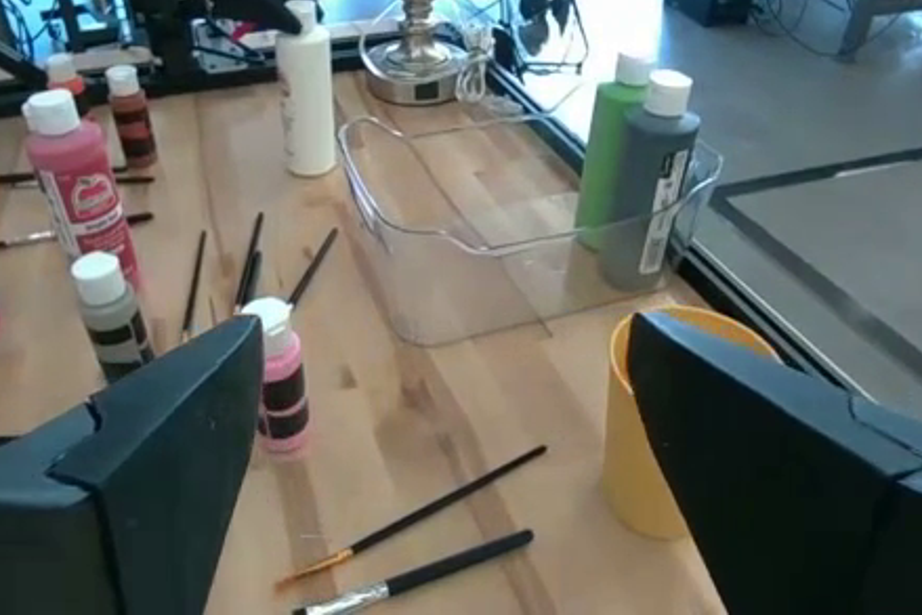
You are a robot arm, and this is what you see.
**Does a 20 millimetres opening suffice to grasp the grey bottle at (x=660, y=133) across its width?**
No

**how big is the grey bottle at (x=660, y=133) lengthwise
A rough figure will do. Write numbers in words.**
One hundred sixty-five millimetres

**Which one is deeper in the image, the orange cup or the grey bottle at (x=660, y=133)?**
The grey bottle

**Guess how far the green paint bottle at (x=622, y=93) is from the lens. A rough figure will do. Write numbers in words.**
Four hundred eighty-eight millimetres

